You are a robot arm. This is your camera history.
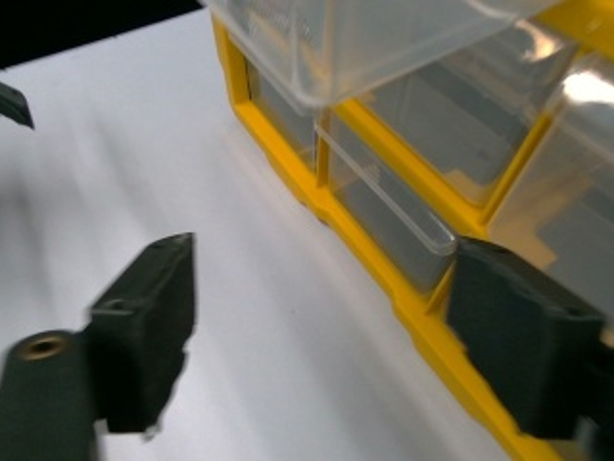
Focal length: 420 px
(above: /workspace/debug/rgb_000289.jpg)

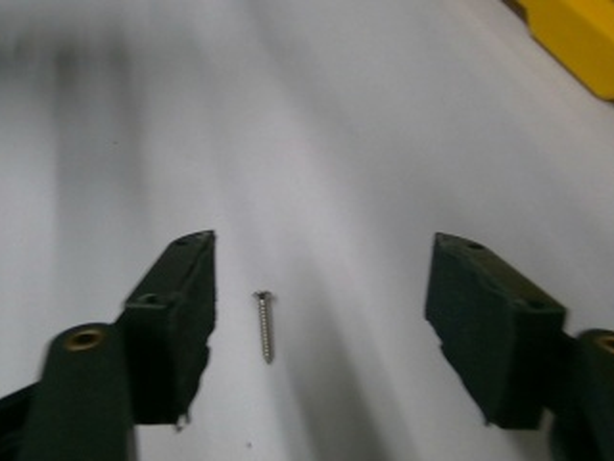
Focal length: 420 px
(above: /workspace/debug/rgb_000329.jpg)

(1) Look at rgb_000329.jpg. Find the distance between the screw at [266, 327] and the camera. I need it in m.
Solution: The range from the camera to the screw at [266, 327] is 0.150 meters.
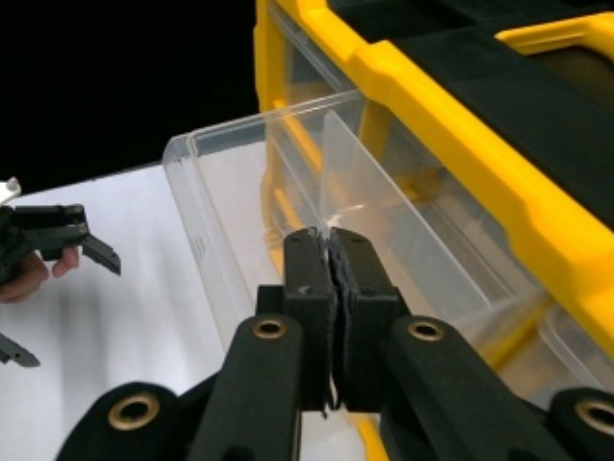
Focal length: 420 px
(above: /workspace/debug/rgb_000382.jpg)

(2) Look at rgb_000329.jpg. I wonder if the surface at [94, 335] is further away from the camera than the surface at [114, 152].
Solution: nope
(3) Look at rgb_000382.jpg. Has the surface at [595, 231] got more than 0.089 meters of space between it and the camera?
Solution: yep
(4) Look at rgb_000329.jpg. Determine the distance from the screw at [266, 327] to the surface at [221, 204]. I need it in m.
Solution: Going straight from the screw at [266, 327] to the surface at [221, 204] covers 0.060 meters.
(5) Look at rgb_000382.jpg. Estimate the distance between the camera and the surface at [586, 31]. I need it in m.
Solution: Relative to the camera, the surface at [586, 31] sits at a depth of 0.218 meters.
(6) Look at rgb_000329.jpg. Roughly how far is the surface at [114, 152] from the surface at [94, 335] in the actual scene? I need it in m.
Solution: The surface at [114, 152] and the surface at [94, 335] are 0.160 meters apart.
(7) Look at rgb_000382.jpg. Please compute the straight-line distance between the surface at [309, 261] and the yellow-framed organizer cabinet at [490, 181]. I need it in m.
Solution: From the surface at [309, 261] to the yellow-framed organizer cabinet at [490, 181] it is 0.079 meters.
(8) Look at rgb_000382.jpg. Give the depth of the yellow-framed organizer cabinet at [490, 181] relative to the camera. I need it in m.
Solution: The z-distance from the camera to the yellow-framed organizer cabinet at [490, 181] is 0.139 meters.
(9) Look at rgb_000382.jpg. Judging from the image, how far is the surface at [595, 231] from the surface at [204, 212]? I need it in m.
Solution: The surface at [204, 212] lies at a distance from the surface at [595, 231] of about 0.121 meters.
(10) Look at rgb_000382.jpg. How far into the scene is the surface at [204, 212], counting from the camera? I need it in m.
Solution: The range from the camera to the surface at [204, 212] is 0.151 meters.
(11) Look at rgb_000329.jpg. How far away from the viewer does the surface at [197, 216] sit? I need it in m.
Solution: Seen from the camera, the surface at [197, 216] lies at a depth of 0.179 meters.
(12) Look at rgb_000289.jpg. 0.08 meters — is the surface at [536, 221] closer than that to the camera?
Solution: nope
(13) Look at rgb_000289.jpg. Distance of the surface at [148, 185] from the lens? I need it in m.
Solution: The surface at [148, 185] has a depth from the camera of 0.356 meters.
